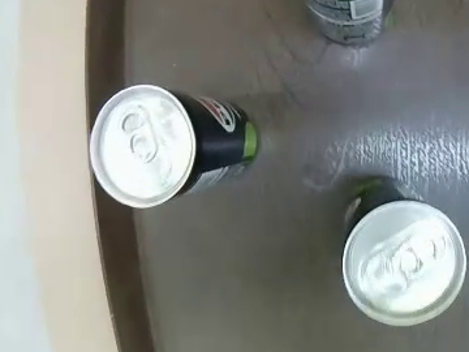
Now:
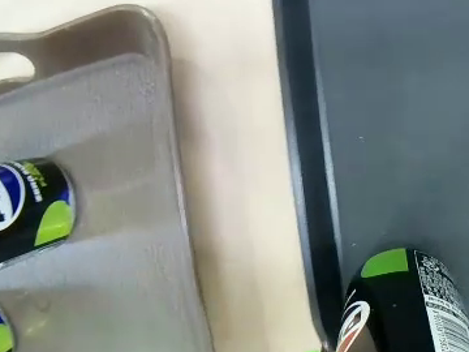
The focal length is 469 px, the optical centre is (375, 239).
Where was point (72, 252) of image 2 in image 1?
[368, 58]
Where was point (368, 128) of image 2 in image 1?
out of view
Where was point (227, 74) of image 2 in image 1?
out of view
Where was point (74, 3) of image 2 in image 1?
out of view
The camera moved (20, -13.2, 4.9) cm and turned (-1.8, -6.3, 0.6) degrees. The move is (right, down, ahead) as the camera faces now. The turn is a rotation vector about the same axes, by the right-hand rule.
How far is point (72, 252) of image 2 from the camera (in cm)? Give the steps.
Match in image 1: (368, 58)
Lens distortion: too large to triangulate
Estimated depth ≈ 23.2 cm
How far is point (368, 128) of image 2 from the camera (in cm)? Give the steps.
Match in image 1: out of view, so can't triangulate
Estimated depth ≈ 20.7 cm
